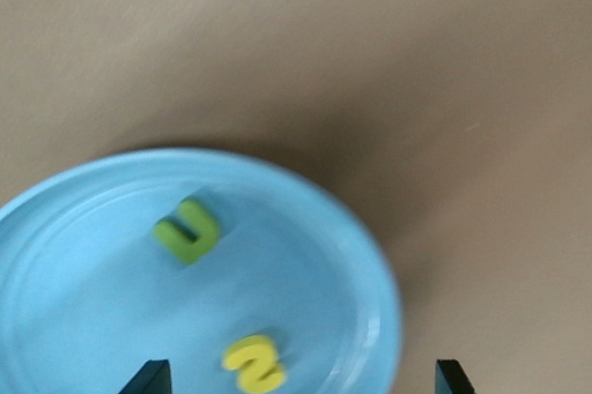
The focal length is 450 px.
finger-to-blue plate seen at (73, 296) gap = 113 millimetres
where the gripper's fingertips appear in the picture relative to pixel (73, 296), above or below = below
